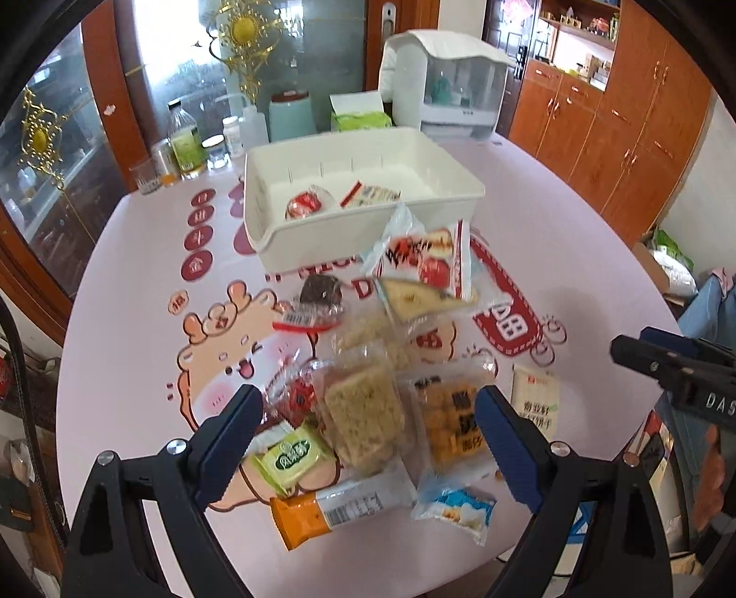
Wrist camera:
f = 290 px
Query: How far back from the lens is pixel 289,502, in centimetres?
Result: 19.3 centimetres.
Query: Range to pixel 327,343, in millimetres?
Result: 302 millimetres.
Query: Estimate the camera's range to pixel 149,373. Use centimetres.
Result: 26.6 centimetres.
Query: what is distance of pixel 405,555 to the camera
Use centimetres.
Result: 17.6 centimetres.
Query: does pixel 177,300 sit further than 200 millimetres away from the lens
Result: Yes.
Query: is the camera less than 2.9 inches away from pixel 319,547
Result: No.
